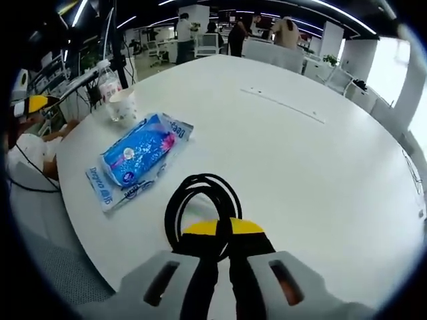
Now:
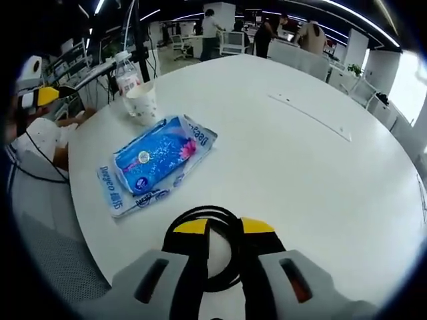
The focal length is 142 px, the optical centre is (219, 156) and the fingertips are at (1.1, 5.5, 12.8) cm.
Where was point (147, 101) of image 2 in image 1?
[129, 103]
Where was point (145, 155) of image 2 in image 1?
[129, 151]
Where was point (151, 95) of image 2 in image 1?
[131, 98]
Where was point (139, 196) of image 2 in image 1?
[127, 188]
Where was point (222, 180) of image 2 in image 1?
[201, 166]
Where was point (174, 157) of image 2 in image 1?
[156, 150]
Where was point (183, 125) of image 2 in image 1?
[162, 121]
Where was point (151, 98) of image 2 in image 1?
[132, 101]
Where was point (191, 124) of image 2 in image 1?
[169, 121]
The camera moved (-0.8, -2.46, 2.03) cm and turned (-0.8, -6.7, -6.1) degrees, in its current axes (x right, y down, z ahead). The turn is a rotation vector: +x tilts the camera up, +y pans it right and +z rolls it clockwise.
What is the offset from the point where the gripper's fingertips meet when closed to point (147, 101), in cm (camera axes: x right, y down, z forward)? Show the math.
Match in image 1: (129, 103)
Lens distortion: too large to triangulate
Depth by eye ~ 24.6 cm
Right of the camera ~ -14.6 cm
Down from the camera ~ -11.3 cm
From the fingertips = (right, down, depth) - fingertips = (-14.6, -11.3, 24.6) - (1.1, 5.5, 12.8) = (-15.7, -16.8, 11.8) cm
If I closed now, would that point be between the fingertips? no
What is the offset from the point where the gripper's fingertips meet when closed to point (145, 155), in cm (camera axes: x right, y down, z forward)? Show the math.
Match in image 1: (129, 151)
Lens distortion: too large to triangulate
Depth by eye ~ 20.0 cm
Right of the camera ~ -11.7 cm
Down from the camera ~ -0.1 cm
From the fingertips = (right, down, depth) - fingertips = (-11.7, -0.1, 20.0) - (1.1, 5.5, 12.8) = (-12.8, -5.6, 7.2) cm
If I closed now, would that point be between the fingertips? no
